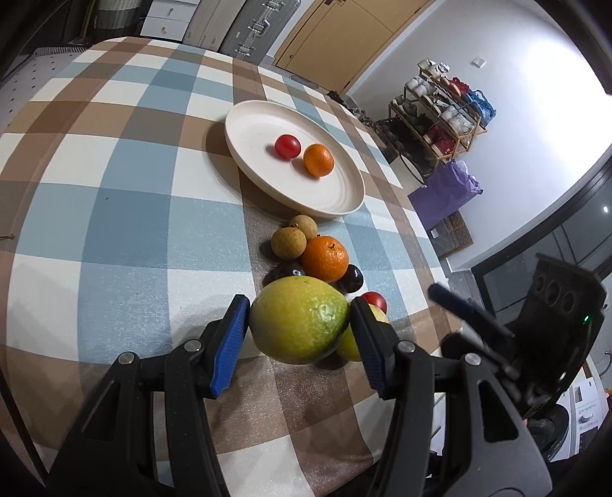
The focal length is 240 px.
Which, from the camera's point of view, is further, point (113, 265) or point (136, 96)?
point (136, 96)

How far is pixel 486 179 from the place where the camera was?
143.0cm

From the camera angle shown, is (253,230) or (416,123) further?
(416,123)

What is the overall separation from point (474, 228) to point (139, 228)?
2.087m

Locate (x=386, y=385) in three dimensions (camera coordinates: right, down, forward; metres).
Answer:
(0.029, 0.048, 0.063)

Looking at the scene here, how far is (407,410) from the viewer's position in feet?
0.150

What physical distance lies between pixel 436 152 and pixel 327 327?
1943 mm

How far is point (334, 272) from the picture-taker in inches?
9.11

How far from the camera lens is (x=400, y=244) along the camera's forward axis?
0.412 metres

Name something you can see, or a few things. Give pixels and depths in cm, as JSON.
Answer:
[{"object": "large green-yellow fruit", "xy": [300, 321], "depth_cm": 9.9}]

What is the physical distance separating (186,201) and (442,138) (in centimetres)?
195.1

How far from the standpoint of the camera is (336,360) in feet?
0.698

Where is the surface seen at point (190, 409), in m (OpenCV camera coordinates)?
(-0.029, 0.046, 0.046)

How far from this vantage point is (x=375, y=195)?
455mm

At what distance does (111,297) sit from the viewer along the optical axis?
0.429 feet

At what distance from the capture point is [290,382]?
17.7 cm

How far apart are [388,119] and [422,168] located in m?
0.701

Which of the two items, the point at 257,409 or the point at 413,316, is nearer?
the point at 257,409
